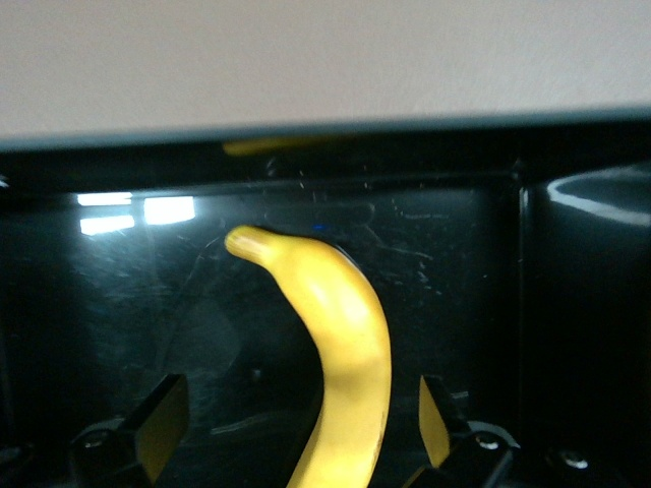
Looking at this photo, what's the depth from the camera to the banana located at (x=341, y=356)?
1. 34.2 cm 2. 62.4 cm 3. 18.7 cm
3
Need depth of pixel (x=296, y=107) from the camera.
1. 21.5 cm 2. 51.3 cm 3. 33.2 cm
1
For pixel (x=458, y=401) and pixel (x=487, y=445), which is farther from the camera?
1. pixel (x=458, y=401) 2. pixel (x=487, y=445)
1
